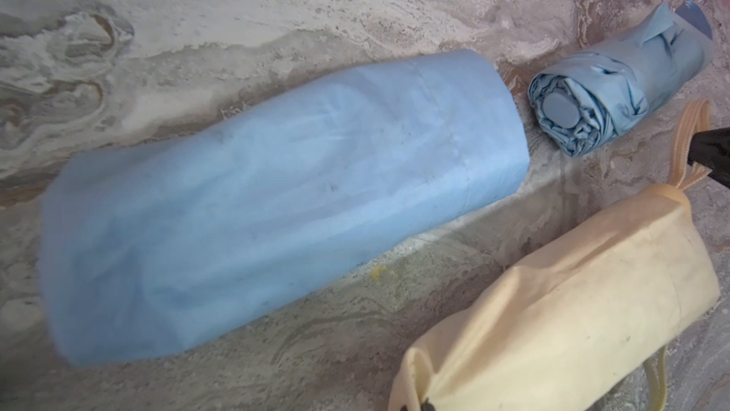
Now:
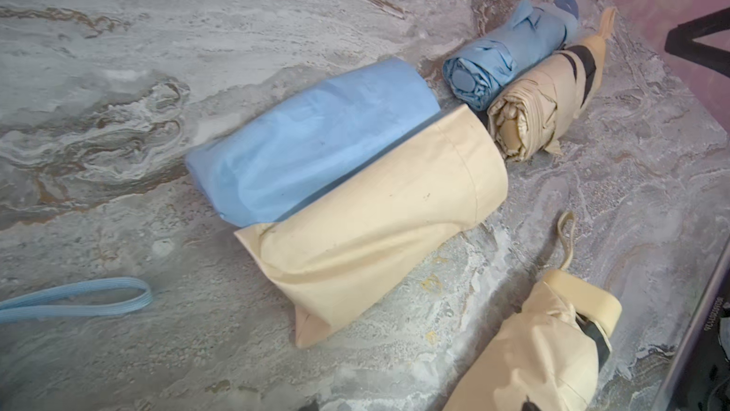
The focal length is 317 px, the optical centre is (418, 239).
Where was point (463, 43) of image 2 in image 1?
[558, 49]
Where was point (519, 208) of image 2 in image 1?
hidden
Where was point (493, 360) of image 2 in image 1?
out of view
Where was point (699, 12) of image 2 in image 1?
out of view
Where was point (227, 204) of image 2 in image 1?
[101, 327]
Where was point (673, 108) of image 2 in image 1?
out of view
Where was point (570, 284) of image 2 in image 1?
out of view
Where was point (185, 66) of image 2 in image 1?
out of view
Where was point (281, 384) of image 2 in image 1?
out of view
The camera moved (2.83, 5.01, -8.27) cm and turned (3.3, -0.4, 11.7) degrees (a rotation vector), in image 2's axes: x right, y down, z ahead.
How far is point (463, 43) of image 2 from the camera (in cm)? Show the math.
In image 1: (558, 49)
Lens distortion: small, but non-square pixels can throw off triangulation
Depth by eye ≈ 31.3 cm
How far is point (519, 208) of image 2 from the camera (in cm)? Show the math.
In image 1: hidden, so can't triangulate
Depth by eye ≈ 27.4 cm
